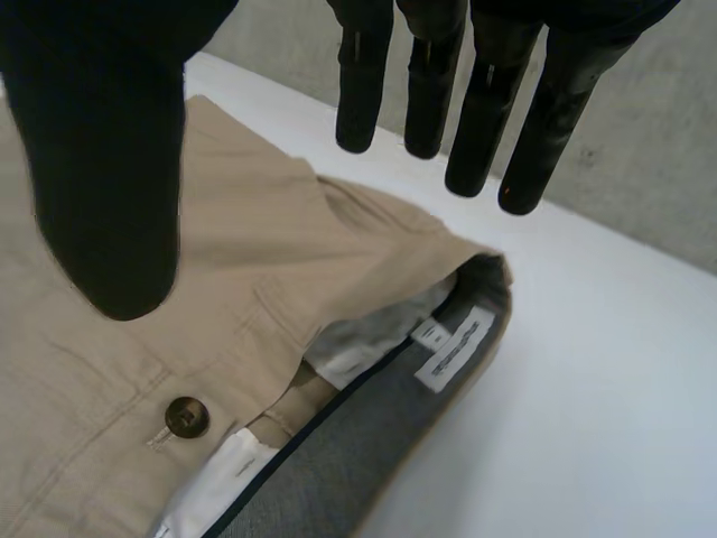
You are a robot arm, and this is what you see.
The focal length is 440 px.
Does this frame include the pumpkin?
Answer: No
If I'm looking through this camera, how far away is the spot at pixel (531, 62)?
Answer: 56.9 centimetres
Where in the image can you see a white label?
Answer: (455, 350)
